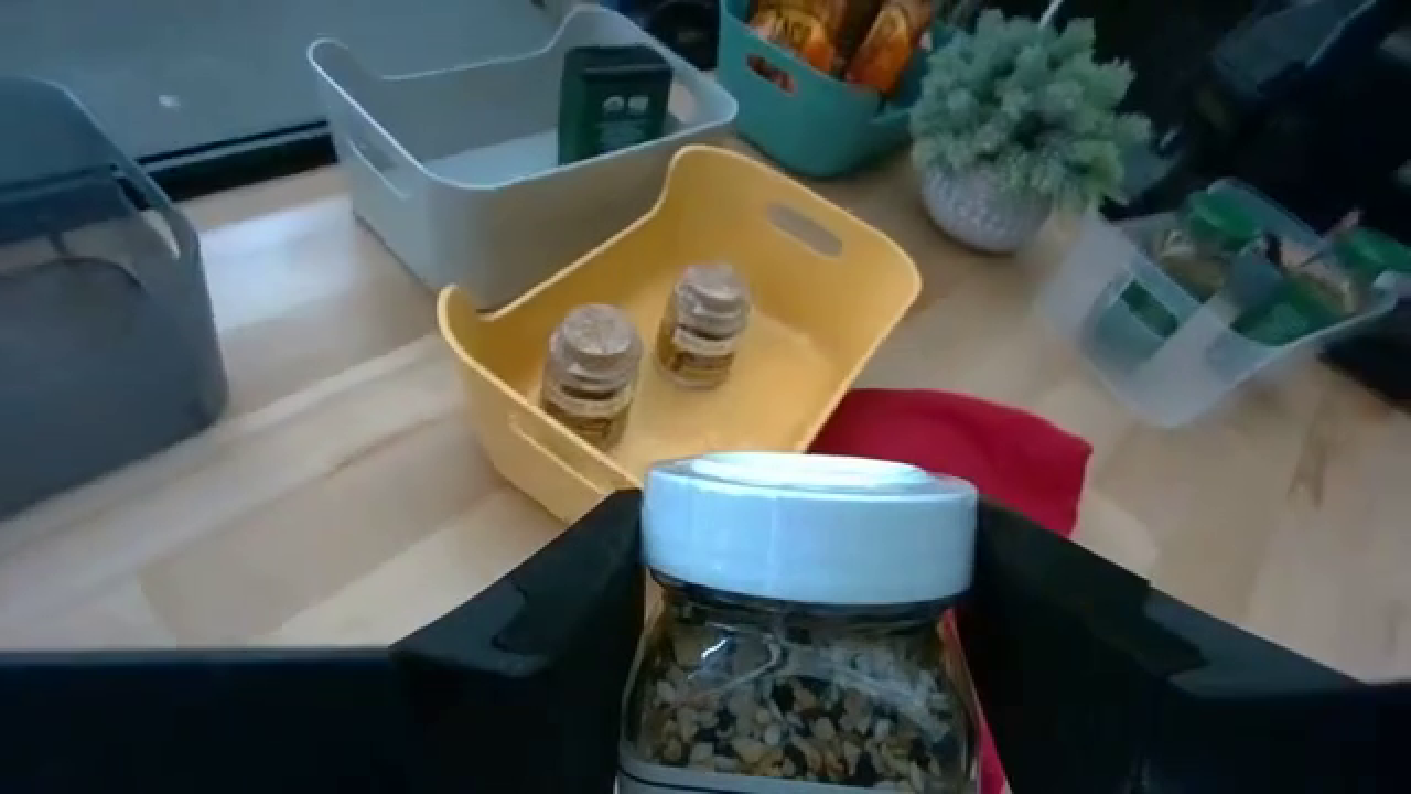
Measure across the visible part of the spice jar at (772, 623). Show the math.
True span ≈ 3.4 cm
Edges: (651, 623), (935, 623)
Span in the image = 935 - 651 = 284 px
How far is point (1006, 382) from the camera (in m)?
0.437
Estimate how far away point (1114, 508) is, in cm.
39.0
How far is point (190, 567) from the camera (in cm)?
25.9
